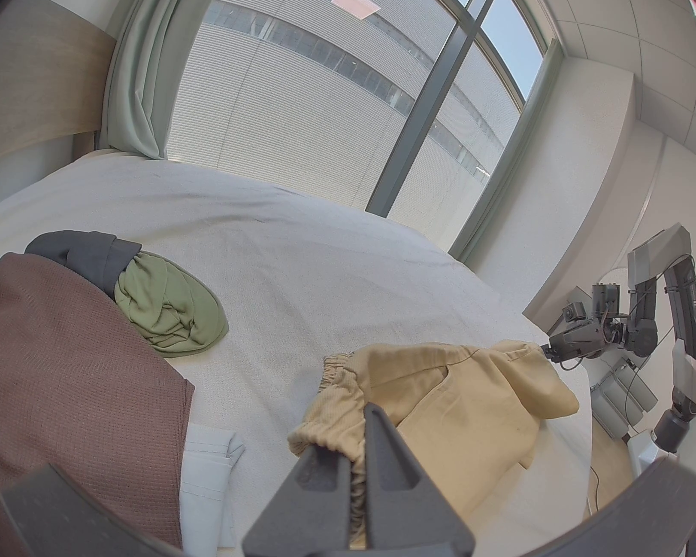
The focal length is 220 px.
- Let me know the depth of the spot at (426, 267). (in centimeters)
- It's about 80.7 centimeters away.
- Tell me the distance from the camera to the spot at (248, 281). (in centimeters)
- 31.0 centimeters.
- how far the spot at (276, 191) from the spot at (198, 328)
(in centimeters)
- It's about 83.2 centimeters.
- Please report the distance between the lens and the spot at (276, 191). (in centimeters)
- Somewhere near 89.0 centimeters.
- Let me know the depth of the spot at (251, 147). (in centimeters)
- Roughly 98.9 centimeters from the viewpoint.
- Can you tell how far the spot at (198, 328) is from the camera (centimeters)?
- Roughly 18.8 centimeters.
